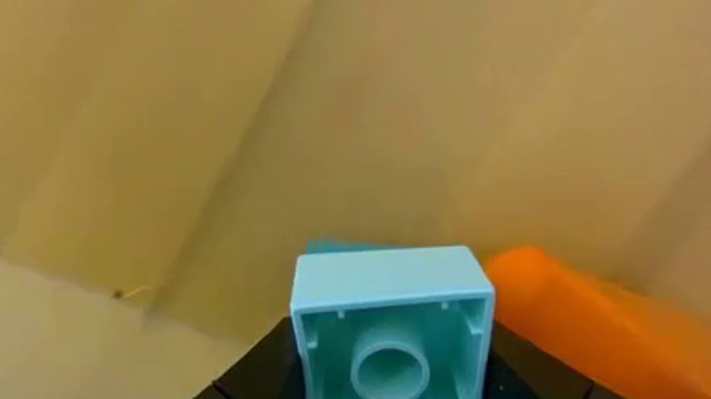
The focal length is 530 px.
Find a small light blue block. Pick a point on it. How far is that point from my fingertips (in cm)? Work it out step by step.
Where the fingertips would meet: pixel (387, 337), depth ≈ 11.0 cm
Small light blue block: pixel (386, 321), depth ≈ 9.2 cm
Ahead = object depth - fingertip depth = 9.2 - 11.0 = -1.8 cm
Right of the fingertips ≈ -0.2 cm
Down from the fingertips ≈ -0.6 cm
Total distance = sqrt(ahead^2 + right^2 + down^2) = sqrt((-1.8)^2 + (-0.2)^2 + (-0.6)^2) = 1.9 cm
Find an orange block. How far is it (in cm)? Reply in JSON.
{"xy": [550, 307], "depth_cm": 13.0}
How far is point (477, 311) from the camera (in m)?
0.09
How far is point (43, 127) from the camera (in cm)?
12.8
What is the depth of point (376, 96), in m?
0.13
